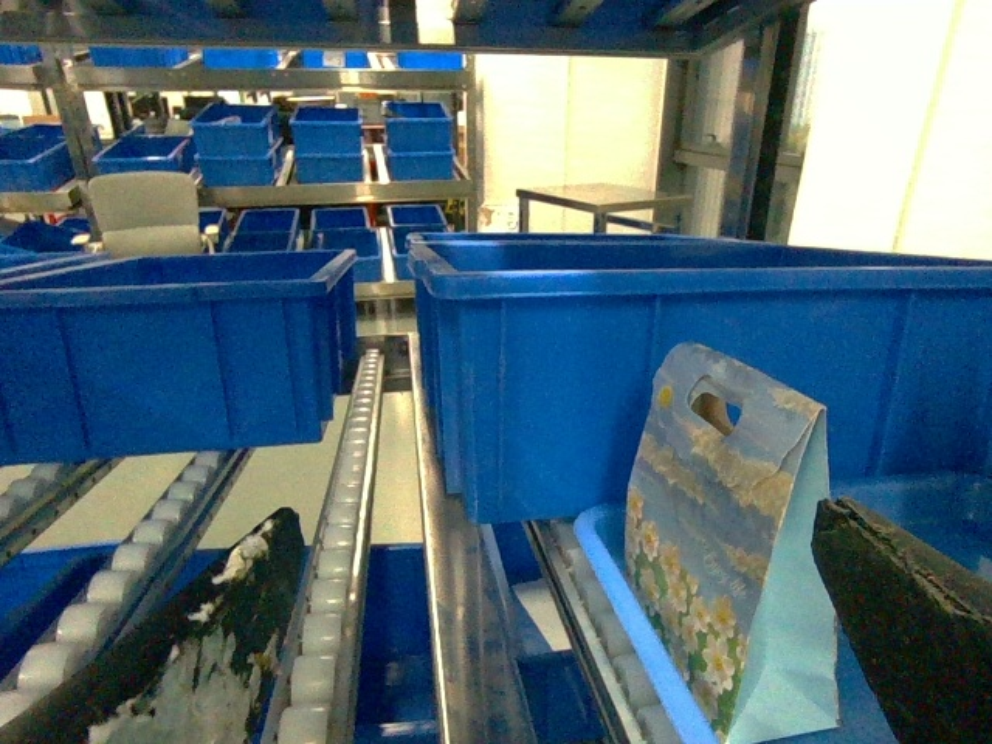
Operator: how far is the bag at column 724, row 492 in front of gripper along the direction its pointing
Robot: about 13.6 cm
Operator: Which direction, left or right, aligns the end effector with the bag at column 724, row 492?
Robot: right
Operator: What's the approach-axis offset to the large blue bin at column 549, row 334 from the fingertips?
Robot: about 27.5 cm
